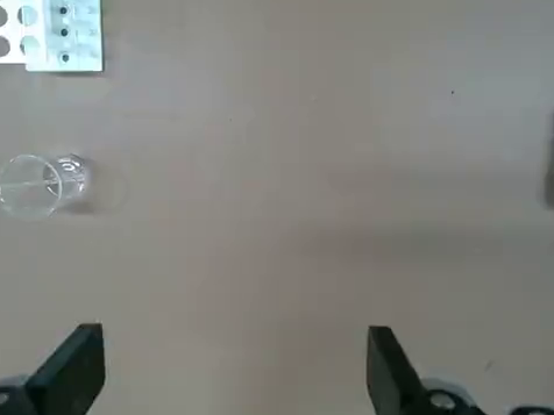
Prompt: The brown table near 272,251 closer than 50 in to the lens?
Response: yes

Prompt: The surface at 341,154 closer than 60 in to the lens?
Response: yes

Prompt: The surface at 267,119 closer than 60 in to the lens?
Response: yes

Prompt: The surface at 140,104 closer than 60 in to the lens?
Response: yes

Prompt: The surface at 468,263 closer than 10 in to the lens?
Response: no

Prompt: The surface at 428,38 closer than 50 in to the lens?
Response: yes

